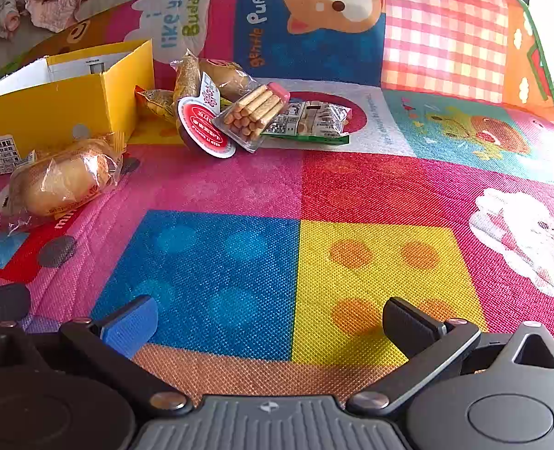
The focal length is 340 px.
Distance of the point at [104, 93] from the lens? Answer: Roughly 8.9 inches from the viewpoint.
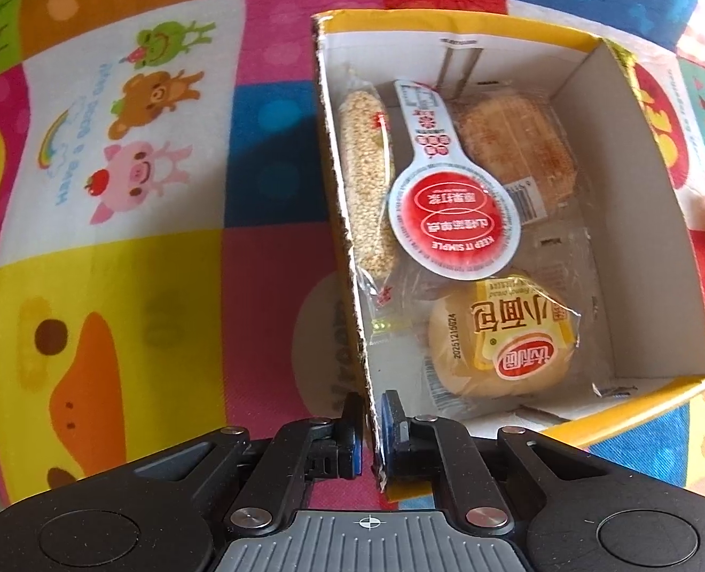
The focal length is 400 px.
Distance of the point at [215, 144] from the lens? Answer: Roughly 8.3 inches from the viewpoint.
